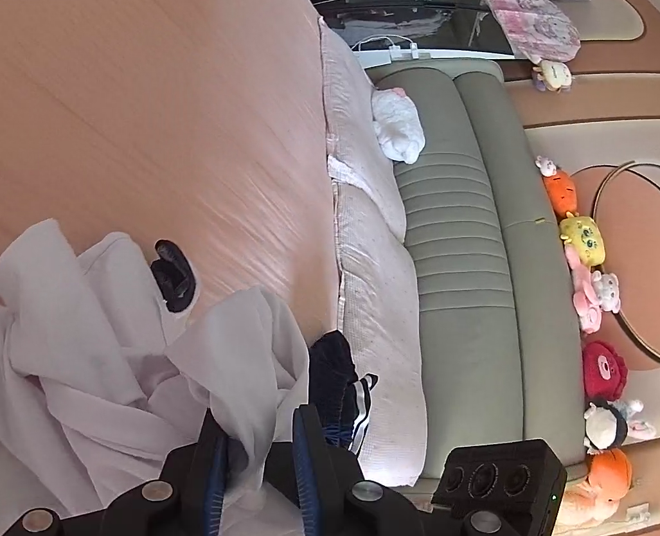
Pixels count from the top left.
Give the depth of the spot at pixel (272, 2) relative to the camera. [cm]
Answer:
Depth: 77.9 cm.
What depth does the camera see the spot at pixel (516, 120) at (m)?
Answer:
Approximately 1.352 m.
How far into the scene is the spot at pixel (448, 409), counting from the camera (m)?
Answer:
Estimated at 0.984 m.
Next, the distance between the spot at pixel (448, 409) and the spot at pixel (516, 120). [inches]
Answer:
roughly 43.0 in
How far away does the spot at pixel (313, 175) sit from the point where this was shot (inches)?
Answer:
The depth is 30.6 in.
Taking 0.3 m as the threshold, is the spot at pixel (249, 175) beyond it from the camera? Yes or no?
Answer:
Yes.
